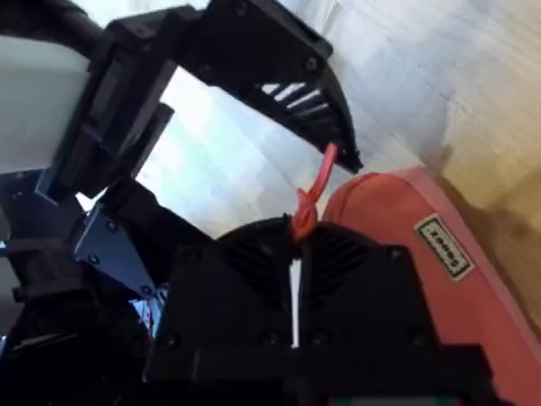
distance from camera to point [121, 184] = 0.235 m
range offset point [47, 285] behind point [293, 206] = 0.057 m
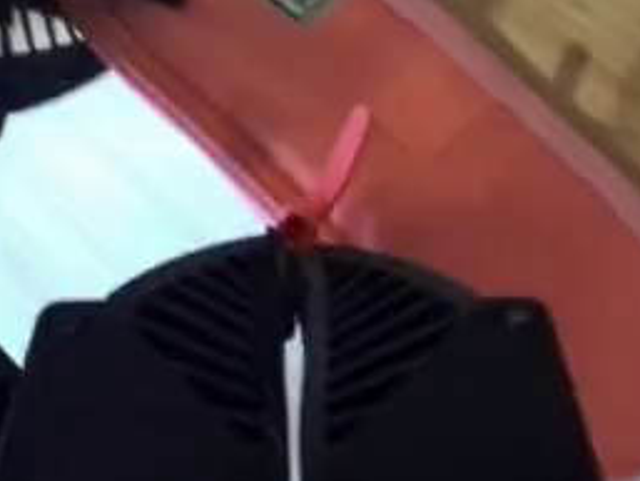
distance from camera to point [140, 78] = 0.250 m
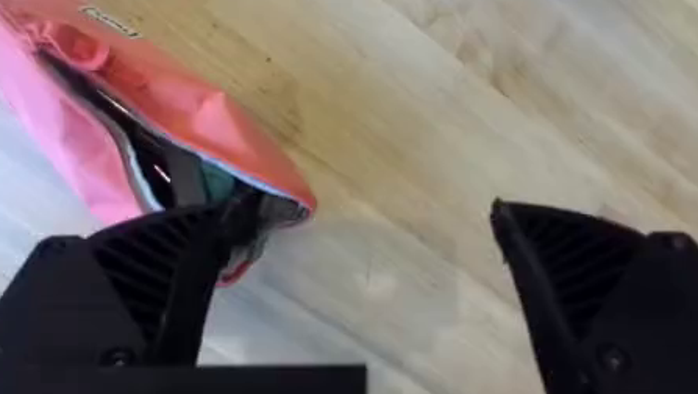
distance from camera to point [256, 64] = 0.416 m
